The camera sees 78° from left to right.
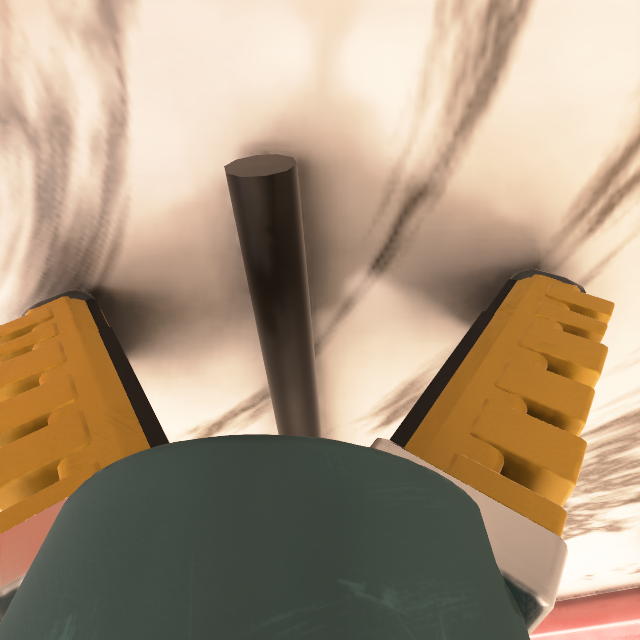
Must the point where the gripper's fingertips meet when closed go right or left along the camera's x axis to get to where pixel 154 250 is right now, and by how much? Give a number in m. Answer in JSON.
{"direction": "left", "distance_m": 0.039}

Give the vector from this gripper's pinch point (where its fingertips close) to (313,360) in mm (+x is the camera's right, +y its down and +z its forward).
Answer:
(4, 11, 0)

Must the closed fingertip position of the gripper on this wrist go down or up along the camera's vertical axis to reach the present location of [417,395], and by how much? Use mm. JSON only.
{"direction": "down", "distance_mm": 26}

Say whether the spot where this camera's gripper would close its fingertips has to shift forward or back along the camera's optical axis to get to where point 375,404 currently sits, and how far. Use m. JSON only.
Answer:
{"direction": "forward", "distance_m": 0.027}

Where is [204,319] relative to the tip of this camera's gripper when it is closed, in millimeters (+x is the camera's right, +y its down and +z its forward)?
(-30, -1, 4)

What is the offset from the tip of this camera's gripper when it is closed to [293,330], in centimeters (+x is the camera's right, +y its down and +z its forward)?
(-0.1, 0.2, -1.3)

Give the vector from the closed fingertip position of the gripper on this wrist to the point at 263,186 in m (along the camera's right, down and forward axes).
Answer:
(-0.006, -0.028, -0.038)

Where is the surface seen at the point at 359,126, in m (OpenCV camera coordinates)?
(0.009, -0.043, 0.088)

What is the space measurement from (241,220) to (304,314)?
0.03 meters

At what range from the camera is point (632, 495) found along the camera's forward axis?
7.14 inches

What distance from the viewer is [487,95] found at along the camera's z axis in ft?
0.27

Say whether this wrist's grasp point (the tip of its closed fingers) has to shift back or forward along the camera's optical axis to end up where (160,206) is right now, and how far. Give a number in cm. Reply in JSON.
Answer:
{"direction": "back", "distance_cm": 1.8}

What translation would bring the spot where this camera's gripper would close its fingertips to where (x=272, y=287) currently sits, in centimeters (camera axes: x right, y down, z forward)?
(-0.6, -0.9, -2.3)

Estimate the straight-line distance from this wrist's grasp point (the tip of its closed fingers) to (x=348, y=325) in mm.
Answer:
15

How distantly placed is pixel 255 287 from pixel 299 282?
0.01m

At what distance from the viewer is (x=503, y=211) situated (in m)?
0.10

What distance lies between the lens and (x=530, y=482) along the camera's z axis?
6.2 centimetres

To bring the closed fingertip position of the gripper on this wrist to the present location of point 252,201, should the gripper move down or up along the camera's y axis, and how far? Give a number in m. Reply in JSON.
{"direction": "up", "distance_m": 0.026}

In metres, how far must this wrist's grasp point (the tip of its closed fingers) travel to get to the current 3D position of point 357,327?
0.02

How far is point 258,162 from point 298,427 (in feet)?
0.27
